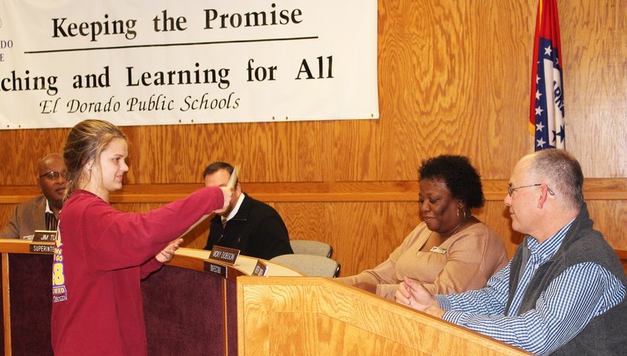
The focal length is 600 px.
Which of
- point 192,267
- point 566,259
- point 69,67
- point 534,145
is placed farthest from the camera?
point 69,67

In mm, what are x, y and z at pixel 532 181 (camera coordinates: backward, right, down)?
(-2111, 777, 13)

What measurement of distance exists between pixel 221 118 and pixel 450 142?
1.98 metres

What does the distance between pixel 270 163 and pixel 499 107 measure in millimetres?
1964

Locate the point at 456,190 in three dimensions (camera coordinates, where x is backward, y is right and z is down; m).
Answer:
(-3.28, 0.79, 0.07)

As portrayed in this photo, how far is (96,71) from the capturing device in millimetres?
5457

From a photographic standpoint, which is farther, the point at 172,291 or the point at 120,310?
the point at 172,291

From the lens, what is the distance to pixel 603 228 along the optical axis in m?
4.61

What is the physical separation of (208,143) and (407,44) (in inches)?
75.3

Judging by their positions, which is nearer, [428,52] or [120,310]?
[120,310]

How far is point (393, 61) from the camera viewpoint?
16.1 ft

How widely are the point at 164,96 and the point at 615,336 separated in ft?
14.3

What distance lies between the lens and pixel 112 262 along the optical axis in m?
1.97

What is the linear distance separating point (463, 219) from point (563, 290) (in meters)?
1.49

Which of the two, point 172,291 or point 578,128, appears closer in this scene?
point 172,291

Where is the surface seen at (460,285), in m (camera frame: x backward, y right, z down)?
(-2.90, 0.72, 0.52)

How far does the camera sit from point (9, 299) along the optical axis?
10.8 feet

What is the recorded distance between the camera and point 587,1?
460 centimetres

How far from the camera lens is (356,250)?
5086 millimetres

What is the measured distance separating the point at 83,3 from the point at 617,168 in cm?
478

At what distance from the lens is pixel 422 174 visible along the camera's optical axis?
11.2ft

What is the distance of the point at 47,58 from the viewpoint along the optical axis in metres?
5.54

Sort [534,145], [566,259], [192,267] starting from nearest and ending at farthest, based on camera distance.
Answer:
[566,259]
[192,267]
[534,145]
